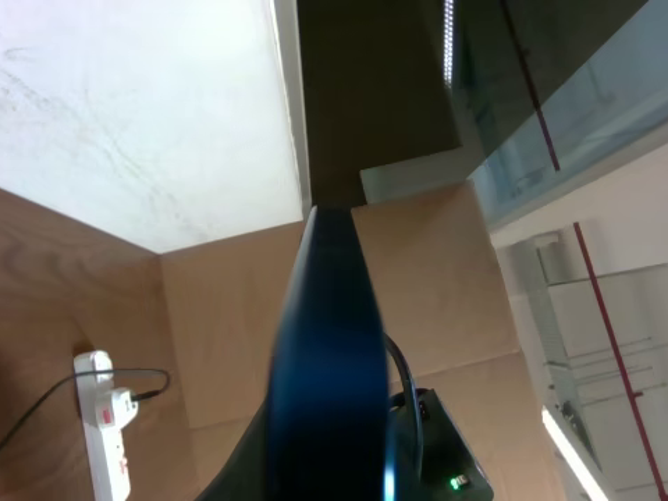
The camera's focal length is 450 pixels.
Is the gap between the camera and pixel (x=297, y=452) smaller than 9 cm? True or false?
true
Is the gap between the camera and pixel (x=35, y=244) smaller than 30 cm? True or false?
false
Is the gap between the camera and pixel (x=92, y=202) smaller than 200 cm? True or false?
true
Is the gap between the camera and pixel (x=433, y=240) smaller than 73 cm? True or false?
false
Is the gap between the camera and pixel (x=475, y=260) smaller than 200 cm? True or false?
true
